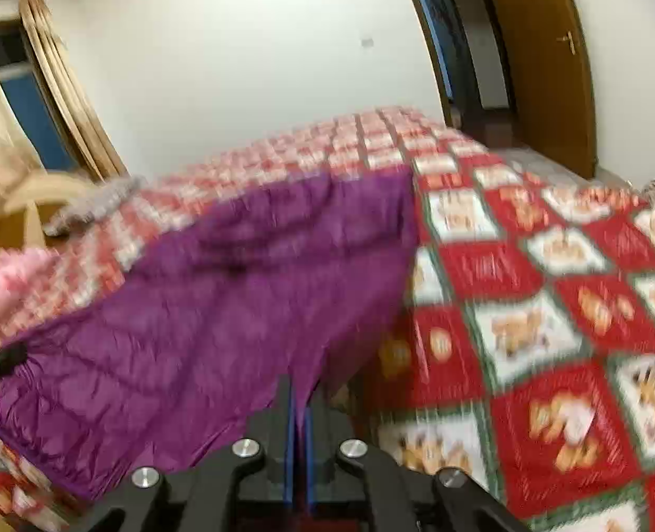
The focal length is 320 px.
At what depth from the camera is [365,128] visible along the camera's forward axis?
1011 millimetres

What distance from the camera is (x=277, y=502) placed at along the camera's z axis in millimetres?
61

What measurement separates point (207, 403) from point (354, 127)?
1082 mm

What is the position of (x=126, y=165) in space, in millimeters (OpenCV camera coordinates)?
(-1588, -874, 2158)

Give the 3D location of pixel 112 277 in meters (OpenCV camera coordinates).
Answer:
(-0.482, 0.014, 0.609)

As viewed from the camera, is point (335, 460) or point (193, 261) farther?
point (193, 261)

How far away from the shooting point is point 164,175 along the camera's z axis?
2.384 metres

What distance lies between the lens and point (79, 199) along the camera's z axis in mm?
1386

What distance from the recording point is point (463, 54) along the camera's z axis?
9.922 ft

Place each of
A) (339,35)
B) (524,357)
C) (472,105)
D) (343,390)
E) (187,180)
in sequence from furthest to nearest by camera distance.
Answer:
(472,105) > (339,35) > (187,180) > (343,390) > (524,357)

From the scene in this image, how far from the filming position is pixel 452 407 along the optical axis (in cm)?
19.9

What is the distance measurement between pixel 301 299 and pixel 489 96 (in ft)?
14.373

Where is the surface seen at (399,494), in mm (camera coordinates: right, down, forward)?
(18, 51, 58)

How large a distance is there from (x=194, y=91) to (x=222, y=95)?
0.232 metres

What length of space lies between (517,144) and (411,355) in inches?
124.27

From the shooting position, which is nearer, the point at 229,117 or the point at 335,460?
the point at 335,460

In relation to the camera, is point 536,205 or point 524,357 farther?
point 536,205

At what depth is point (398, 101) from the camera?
6.993 ft

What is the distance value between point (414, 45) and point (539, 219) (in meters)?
2.243

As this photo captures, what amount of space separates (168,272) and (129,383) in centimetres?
20.1

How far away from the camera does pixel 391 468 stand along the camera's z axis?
6.8 centimetres

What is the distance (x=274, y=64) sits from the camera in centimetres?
197.9

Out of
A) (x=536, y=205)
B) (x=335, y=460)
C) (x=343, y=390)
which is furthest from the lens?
(x=536, y=205)
